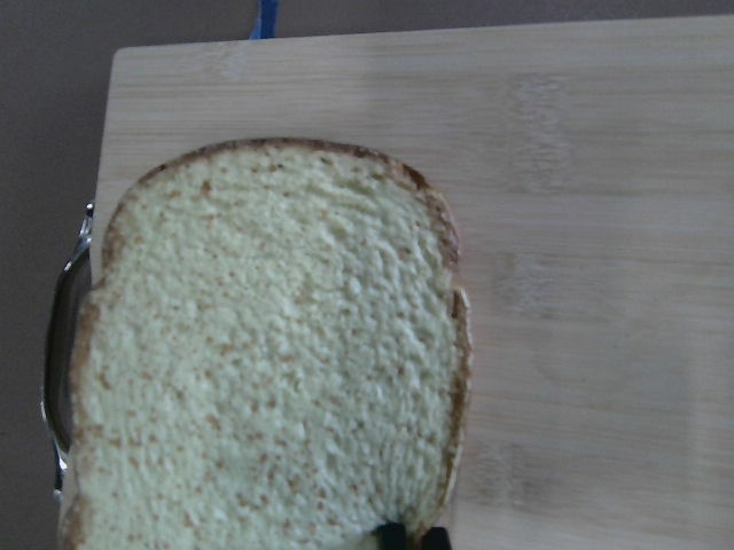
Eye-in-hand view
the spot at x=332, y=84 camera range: 18.9 centimetres
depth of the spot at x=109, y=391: 16.5 centimetres
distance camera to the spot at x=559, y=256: 16.5 centimetres
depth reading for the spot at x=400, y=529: 14.0 centimetres
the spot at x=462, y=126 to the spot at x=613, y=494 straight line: 12.3 centimetres
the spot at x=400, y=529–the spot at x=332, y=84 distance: 14.6 centimetres
